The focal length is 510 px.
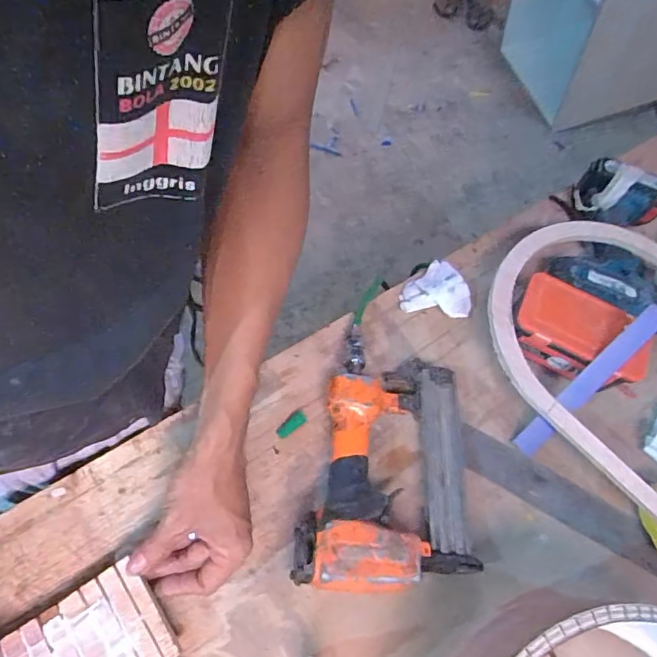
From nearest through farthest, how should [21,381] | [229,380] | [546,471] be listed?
[21,381]
[229,380]
[546,471]

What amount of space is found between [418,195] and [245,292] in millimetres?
1334

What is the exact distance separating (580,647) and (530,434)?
0.19 meters

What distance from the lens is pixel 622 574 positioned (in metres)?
0.49

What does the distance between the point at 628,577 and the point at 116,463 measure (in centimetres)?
50.2

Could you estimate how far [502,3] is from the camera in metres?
1.95

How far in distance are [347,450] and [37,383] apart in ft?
0.91

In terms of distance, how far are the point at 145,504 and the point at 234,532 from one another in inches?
4.60

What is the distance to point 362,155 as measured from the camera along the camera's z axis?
1718 millimetres

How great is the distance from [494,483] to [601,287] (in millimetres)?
274

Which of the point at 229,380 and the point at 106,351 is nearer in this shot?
the point at 106,351

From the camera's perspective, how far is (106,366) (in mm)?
365

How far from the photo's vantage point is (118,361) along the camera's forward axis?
1.208 feet

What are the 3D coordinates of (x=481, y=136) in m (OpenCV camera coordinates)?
(0.533, -0.671, 1.788)

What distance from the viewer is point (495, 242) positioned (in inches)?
24.87

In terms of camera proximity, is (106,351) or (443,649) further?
(443,649)

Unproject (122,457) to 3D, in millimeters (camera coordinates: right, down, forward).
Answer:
(-200, 125, 495)

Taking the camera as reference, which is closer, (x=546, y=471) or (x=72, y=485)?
(x=72, y=485)

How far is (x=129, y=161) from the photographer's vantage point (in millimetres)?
265

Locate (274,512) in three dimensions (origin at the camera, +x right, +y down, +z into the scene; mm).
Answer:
(-52, 177, 490)

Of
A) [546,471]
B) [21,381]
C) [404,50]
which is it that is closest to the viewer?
[21,381]

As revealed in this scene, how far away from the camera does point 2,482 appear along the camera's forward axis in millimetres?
485

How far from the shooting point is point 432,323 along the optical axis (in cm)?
59.6
